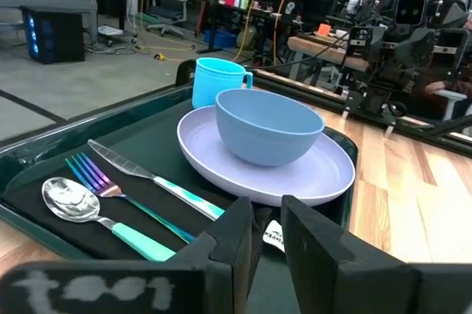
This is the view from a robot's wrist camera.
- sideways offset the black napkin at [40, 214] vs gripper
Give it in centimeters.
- I'd say 18.9 cm left.
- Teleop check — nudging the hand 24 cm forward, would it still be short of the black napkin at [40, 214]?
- no
